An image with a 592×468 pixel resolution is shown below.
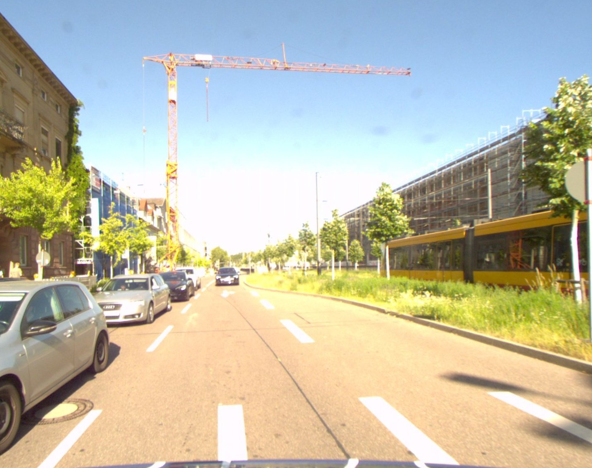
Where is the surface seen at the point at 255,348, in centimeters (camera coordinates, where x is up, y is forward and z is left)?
(-234, 749, 86)

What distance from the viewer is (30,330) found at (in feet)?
12.9

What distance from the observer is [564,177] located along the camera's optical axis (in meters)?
9.06

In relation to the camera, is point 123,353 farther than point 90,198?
No

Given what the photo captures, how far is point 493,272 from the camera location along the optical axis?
17.6 meters

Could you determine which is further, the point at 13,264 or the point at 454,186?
the point at 454,186

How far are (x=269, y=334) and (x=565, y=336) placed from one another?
18.3 feet

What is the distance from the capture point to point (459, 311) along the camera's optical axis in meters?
10.9

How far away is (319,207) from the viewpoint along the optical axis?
3453cm

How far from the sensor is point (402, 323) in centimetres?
1019

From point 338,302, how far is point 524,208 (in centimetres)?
5195

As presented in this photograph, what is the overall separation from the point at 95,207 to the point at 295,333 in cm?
2488

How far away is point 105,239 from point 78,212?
3400 millimetres

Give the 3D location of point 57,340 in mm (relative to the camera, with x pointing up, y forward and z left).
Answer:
(-1256, 3950, 2858)

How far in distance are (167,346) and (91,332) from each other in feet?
9.15

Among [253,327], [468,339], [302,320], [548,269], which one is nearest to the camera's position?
[468,339]

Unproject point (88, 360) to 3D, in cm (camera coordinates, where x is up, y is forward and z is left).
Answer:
(-174, 463, 289)

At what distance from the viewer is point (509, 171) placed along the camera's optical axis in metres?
66.3

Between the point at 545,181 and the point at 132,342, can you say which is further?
the point at 545,181

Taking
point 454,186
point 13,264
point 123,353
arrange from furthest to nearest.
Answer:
1. point 454,186
2. point 13,264
3. point 123,353

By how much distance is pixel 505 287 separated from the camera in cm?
1683

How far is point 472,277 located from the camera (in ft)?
62.2

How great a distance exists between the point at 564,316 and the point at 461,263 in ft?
36.0
